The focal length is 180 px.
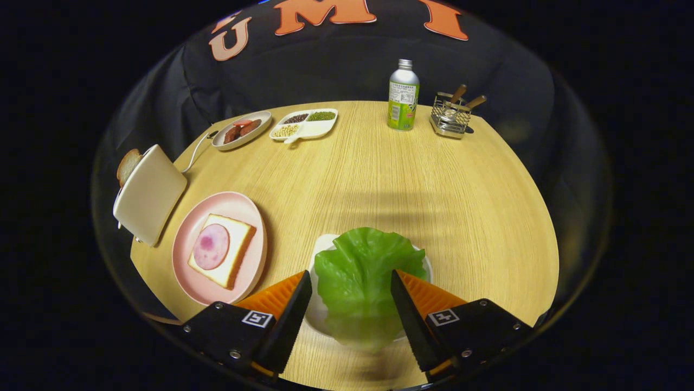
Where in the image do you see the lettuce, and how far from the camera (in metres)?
[362, 277], 0.137 metres

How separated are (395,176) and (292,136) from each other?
24.0cm

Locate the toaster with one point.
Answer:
[149,193]

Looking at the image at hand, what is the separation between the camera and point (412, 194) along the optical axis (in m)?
0.256

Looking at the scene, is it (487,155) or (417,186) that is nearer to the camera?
(417,186)

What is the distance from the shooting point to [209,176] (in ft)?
1.063

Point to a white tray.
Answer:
[320,311]

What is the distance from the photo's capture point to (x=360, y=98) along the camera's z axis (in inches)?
21.75

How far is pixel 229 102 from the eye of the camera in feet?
2.108

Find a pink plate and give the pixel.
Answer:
(190, 271)

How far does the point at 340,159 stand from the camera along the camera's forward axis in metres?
0.311

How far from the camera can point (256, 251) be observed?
204 mm

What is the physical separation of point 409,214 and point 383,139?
201 mm

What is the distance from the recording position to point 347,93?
543 millimetres

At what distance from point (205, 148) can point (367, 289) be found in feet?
2.132

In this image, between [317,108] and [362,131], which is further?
[317,108]

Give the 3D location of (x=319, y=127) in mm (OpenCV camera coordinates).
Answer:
(-75, -195, 367)

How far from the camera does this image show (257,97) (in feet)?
1.991

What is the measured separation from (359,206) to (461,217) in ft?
0.501

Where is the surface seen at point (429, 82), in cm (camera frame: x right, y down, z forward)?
(26.8, -47.5, 43.2)

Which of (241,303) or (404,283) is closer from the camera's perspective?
(241,303)
